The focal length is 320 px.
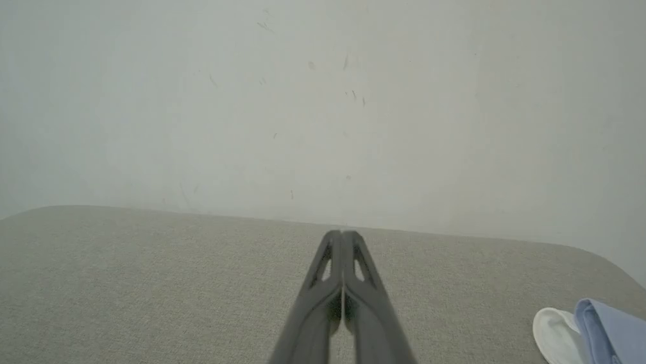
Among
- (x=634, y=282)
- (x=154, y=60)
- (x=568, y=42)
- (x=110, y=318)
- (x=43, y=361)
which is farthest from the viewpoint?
(x=154, y=60)

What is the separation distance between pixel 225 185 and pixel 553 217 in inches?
26.71

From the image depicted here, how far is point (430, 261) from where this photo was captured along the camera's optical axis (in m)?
0.40

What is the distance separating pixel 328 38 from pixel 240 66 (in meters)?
0.17

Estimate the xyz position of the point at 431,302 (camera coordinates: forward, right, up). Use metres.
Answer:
(0.330, 0.117, -0.130)

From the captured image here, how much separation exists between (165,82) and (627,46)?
81.1 centimetres

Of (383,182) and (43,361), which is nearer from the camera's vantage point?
(43,361)

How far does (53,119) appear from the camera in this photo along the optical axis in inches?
29.51

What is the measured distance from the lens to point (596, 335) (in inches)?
9.61

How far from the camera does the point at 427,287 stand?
0.35 meters

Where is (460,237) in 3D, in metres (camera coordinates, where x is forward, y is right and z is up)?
(0.470, 0.211, -0.086)

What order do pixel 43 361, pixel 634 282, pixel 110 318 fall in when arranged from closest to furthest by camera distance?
pixel 43 361, pixel 110 318, pixel 634 282

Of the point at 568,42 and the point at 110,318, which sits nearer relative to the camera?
the point at 110,318

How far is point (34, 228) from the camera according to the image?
528 millimetres

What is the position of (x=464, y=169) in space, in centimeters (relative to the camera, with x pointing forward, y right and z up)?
(58.3, 26.6, 2.4)

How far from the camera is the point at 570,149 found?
0.53 metres

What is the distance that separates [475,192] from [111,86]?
2.519ft

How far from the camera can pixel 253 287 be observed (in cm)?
35.4

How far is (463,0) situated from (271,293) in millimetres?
512

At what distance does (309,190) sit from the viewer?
67.4cm

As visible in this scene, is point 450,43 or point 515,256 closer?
point 515,256

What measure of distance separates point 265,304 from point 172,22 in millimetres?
547

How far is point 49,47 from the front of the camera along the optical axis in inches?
26.81
